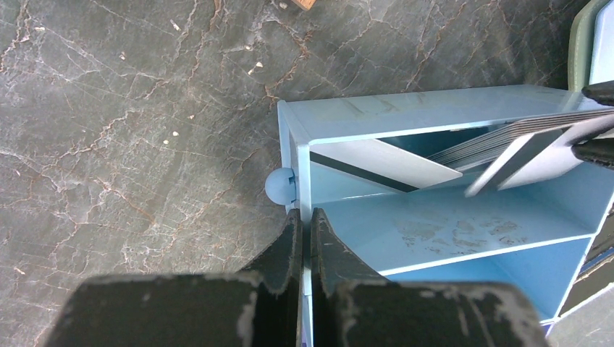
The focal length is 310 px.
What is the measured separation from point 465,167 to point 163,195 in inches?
6.80

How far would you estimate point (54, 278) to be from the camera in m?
0.20

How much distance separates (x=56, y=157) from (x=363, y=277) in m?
0.18

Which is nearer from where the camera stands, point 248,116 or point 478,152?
point 478,152

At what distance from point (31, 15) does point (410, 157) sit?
0.611ft

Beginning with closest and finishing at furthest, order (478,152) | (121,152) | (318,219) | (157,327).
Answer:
(157,327), (318,219), (478,152), (121,152)

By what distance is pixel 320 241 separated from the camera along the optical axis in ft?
0.33

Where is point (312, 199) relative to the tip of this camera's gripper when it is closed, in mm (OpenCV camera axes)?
(2, -2, 57)

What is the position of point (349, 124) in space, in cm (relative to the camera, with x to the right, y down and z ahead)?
(1.6, -2.1, 13.3)

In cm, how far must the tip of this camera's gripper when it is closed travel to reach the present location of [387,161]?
5.2

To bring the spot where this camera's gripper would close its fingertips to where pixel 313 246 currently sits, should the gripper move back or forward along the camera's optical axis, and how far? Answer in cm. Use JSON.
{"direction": "back", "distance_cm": 5.4}

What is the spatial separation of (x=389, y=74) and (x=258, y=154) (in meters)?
0.09

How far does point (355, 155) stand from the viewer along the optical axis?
168 millimetres

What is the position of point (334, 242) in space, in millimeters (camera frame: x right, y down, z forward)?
(7, 21, 99)

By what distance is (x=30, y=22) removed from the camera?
140 millimetres

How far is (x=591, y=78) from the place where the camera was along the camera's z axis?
0.18 metres

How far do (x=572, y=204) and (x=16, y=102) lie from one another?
0.30 metres

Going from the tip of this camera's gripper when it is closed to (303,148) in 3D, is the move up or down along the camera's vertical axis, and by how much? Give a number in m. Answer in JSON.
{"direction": "up", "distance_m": 0.028}

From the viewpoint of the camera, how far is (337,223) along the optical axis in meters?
0.19

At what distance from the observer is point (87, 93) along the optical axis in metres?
0.16

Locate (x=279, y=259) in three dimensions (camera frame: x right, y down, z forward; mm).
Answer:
(-9, 23, 85)

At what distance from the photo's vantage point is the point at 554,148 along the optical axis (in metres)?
0.15

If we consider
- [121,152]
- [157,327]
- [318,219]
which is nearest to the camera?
[157,327]

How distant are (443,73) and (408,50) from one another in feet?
0.09

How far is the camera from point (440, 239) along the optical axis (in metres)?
0.17

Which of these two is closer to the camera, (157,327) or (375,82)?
(157,327)

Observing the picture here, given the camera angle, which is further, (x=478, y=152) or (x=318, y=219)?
(x=478, y=152)
